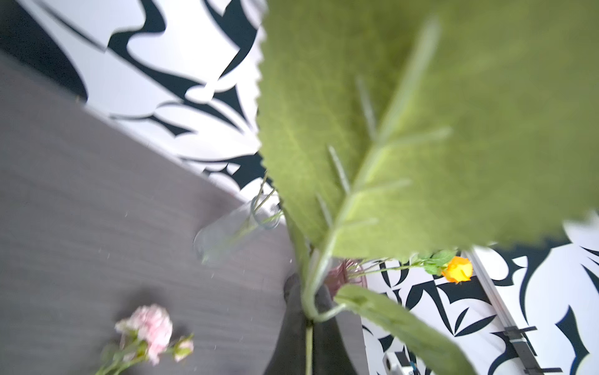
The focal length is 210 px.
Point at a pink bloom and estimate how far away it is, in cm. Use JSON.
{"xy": [150, 322], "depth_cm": 31.2}
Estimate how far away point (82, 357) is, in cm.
28.8
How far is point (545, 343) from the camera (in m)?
0.549
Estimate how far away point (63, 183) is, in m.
0.351
